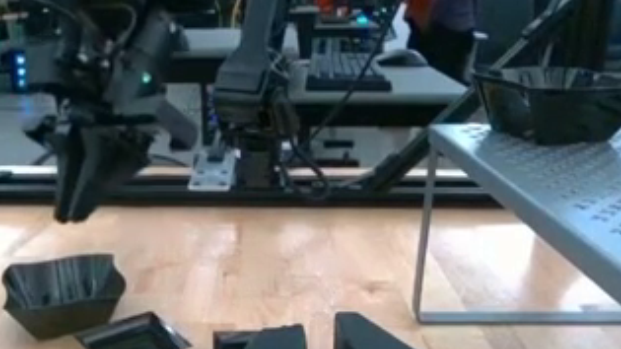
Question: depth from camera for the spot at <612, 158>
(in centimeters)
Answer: 39.2cm.

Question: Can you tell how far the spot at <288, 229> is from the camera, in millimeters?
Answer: 703mm.

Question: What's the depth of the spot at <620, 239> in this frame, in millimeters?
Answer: 270mm.

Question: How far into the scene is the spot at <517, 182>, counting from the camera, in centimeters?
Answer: 34.0cm.

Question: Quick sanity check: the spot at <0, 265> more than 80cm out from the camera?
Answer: No.

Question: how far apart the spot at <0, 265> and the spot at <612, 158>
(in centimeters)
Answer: 52.0cm.

